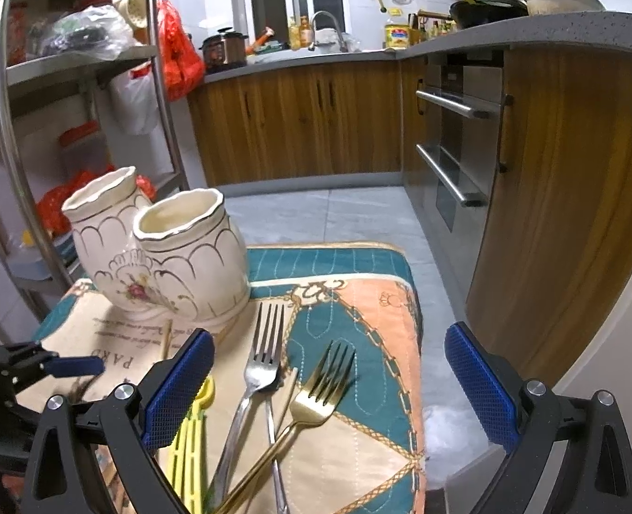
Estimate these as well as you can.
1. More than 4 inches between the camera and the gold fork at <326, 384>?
Yes.
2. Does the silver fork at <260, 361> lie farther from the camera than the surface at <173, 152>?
No.
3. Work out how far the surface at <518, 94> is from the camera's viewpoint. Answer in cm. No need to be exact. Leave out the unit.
34
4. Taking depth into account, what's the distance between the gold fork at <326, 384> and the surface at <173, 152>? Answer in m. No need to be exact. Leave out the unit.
0.87
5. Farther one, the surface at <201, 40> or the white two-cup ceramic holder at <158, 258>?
surface at <201, 40>
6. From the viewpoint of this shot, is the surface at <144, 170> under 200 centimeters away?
Yes.
